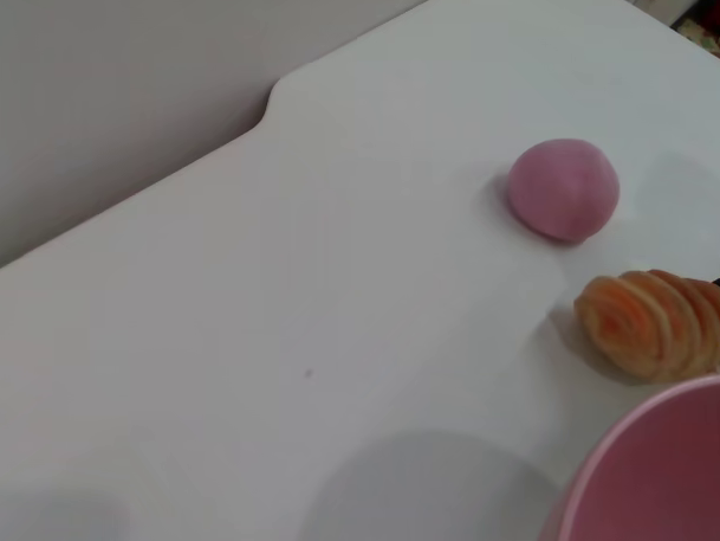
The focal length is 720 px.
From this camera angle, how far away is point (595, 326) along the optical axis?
14.99 inches

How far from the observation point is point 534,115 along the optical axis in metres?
0.532

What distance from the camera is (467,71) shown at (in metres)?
0.544

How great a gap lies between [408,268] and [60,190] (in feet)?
0.617

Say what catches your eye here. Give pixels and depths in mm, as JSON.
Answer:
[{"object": "dome", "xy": [564, 188], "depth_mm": 427}, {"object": "bread", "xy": [659, 324], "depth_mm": 362}]

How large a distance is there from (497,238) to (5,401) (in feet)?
0.916

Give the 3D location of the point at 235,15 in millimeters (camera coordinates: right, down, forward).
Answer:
(-68, -140, 400)

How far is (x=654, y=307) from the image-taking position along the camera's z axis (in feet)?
1.198

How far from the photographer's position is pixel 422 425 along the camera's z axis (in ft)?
1.127

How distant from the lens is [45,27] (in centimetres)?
30.0

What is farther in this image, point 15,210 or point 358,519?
point 15,210

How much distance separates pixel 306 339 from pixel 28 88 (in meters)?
0.168

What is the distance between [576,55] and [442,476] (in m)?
0.411

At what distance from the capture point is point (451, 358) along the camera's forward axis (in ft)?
1.226

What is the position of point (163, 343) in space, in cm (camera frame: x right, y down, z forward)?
(-9.1, 3.4, 33.3)

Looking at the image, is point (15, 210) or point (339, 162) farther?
point (339, 162)

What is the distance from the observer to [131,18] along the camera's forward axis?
33.7 centimetres

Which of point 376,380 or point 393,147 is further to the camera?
point 393,147
